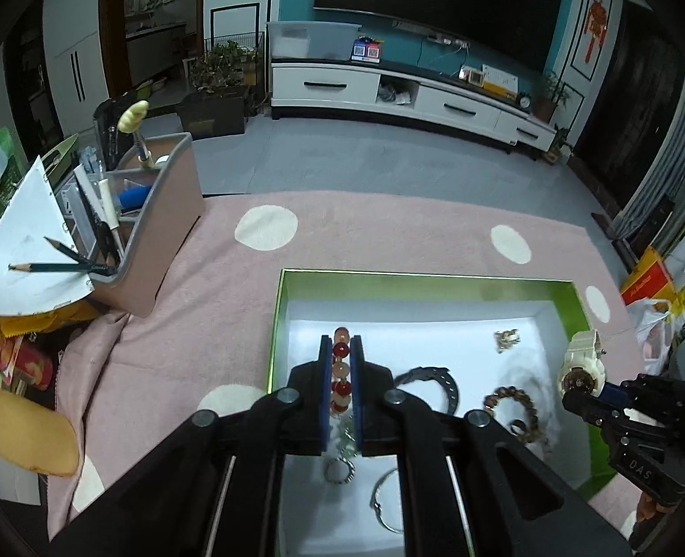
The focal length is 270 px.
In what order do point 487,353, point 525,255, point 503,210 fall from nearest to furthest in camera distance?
point 487,353 < point 525,255 < point 503,210

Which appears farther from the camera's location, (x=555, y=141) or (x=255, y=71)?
(x=555, y=141)

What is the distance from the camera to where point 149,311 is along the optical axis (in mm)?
214

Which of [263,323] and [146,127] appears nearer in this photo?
[263,323]

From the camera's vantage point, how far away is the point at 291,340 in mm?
219

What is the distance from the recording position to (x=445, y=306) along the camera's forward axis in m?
0.219

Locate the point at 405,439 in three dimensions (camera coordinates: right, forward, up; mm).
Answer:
(17, 63, -43)

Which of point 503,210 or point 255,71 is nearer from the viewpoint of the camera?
point 503,210

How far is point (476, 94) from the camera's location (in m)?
1.241

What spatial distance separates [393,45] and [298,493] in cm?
200.8

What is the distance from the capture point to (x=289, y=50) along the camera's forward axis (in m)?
1.056

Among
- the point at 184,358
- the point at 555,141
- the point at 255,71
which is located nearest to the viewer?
the point at 184,358

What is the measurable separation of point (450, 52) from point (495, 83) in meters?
0.411

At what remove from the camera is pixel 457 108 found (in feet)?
4.383

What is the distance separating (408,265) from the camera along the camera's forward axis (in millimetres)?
283

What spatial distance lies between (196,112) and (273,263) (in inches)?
55.19

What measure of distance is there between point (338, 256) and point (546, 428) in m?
0.287

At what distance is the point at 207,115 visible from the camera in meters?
1.140

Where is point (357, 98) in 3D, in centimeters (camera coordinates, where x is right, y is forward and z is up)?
(8.9, 131.6, 102.5)

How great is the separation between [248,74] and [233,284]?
1619mm

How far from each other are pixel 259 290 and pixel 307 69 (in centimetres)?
144.4

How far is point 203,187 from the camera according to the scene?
1.002m

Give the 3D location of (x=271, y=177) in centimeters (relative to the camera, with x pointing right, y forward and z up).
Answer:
(-30.0, 107.2, 42.8)
